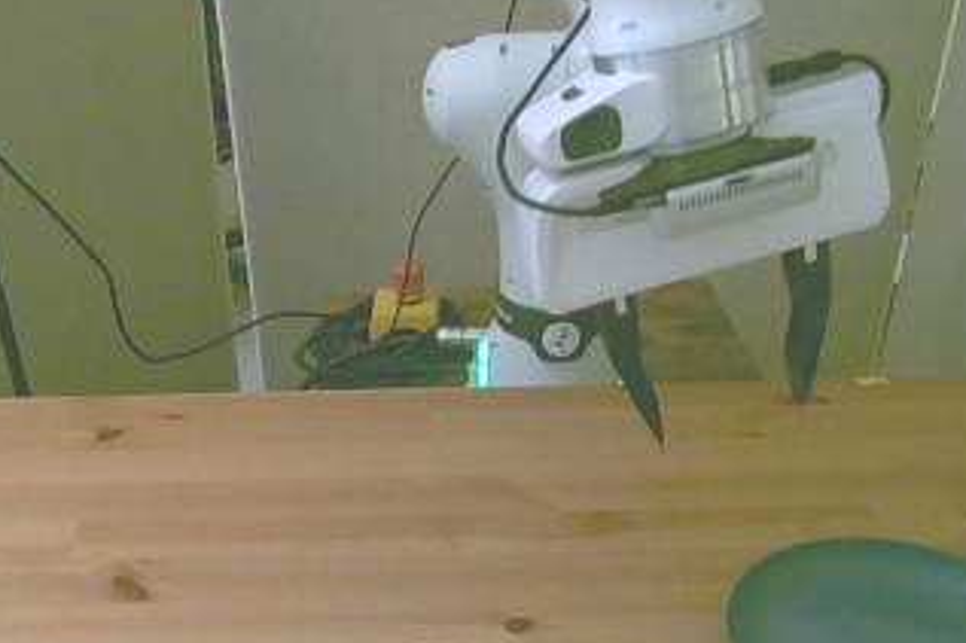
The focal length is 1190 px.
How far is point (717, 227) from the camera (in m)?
0.641
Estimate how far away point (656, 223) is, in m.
0.638
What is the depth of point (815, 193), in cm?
63.6
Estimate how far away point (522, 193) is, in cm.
65.2
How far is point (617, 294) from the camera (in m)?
0.661
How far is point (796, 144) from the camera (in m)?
0.626
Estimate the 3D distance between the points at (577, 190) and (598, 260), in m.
0.044
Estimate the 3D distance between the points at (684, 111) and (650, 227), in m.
0.068
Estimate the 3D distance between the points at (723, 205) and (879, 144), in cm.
8.6
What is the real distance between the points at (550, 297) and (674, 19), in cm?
15.3
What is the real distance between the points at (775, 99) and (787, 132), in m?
0.021
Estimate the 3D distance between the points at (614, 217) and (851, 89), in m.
0.137
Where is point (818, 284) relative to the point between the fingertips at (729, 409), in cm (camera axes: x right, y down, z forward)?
3.7, -6.8, -4.3
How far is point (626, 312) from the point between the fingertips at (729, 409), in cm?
9.9
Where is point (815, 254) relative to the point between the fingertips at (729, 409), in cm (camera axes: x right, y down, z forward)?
3.2, -8.3, -5.1
